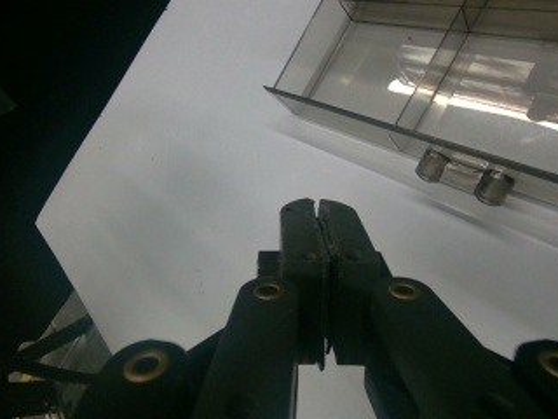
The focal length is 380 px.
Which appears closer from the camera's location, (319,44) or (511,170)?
(511,170)

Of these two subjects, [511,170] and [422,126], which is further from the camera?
[422,126]

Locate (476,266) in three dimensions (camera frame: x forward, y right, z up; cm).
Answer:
(14.7, 7.7, -2.2)

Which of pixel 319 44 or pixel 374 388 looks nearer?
pixel 374 388

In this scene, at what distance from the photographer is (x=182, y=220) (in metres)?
0.256

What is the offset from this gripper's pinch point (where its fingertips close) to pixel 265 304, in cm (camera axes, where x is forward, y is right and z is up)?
(-4.4, -1.2, -1.1)

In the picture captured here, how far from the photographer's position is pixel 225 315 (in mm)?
209

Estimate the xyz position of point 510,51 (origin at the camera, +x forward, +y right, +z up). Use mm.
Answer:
(166, 102, 70)

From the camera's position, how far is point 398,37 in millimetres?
203

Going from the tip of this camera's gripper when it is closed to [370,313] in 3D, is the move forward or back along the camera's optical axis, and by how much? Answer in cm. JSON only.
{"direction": "back", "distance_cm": 4.1}

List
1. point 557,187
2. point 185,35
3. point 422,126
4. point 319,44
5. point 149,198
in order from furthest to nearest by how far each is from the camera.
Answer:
point 185,35 > point 149,198 > point 319,44 > point 422,126 > point 557,187

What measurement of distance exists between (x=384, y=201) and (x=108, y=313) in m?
0.206

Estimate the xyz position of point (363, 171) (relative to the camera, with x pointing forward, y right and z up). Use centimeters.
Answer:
(18.9, 4.2, 1.9)

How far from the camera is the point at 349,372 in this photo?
0.529 feet

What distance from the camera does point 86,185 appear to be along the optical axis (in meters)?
0.343

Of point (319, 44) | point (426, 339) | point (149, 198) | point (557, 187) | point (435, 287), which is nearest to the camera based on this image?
point (426, 339)

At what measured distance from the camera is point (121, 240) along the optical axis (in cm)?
28.8

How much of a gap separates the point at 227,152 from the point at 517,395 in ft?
0.730

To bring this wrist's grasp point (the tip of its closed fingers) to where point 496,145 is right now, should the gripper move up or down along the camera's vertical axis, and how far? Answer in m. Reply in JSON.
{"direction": "up", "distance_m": 0.033}

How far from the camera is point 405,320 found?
6.3 cm

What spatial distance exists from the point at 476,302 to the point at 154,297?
0.189m

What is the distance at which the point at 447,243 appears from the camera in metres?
0.156

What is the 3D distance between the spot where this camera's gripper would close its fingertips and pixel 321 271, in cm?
3.4

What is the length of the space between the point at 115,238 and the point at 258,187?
136 mm

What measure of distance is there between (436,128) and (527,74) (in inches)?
1.62

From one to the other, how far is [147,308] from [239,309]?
20.2cm

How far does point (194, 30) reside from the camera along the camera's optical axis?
328 mm
